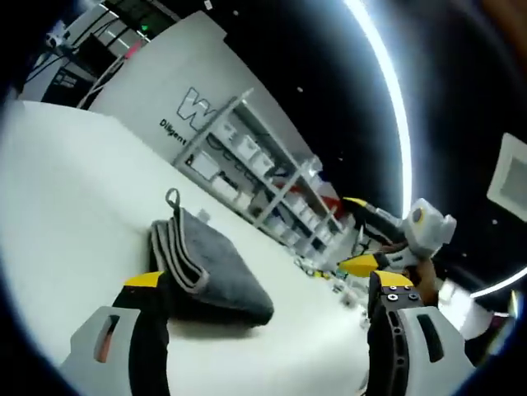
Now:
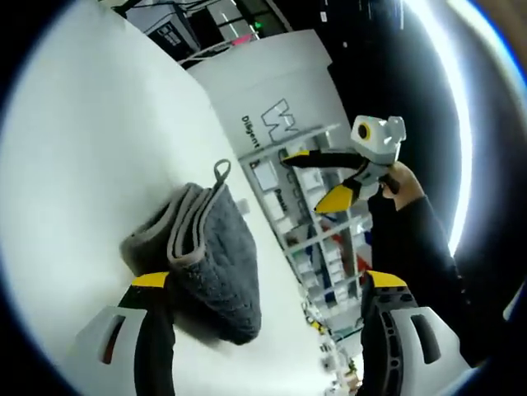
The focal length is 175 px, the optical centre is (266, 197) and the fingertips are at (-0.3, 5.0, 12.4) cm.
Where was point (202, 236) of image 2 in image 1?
[195, 262]
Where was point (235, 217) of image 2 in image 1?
[203, 229]
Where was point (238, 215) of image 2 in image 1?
[204, 226]
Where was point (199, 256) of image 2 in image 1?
[206, 278]
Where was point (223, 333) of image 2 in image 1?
[245, 322]
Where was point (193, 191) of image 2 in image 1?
[162, 229]
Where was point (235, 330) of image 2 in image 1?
[255, 315]
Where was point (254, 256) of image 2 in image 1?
[234, 249]
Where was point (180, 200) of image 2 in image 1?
[158, 241]
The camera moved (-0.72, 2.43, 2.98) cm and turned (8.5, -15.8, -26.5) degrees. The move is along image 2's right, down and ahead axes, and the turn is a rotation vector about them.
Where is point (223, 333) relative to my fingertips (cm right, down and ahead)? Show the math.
Match in image 1: (245, 322)
Lens distortion: too large to triangulate
Depth by eye ≈ 14.5 cm
Right of the camera ≈ -4.7 cm
Down from the camera ≈ 14.9 cm
Offset = (right, down, depth) - fingertips = (-4.7, 14.9, 14.5) - (-0.3, 5.0, 12.4) = (-4.4, 9.9, 2.1) cm
Between the fingers? no
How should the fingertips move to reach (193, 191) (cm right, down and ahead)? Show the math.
Match in image 1: (162, 229)
Lens distortion: too large to triangulate
Depth by eye ≈ 22.1 cm
Right of the camera ≈ -9.7 cm
Down from the camera ≈ -0.8 cm
Offset = (right, down, depth) - fingertips = (-9.7, -0.8, 22.1) - (-0.3, 5.0, 12.4) = (-9.4, -5.8, 9.7) cm
Between the fingers? no
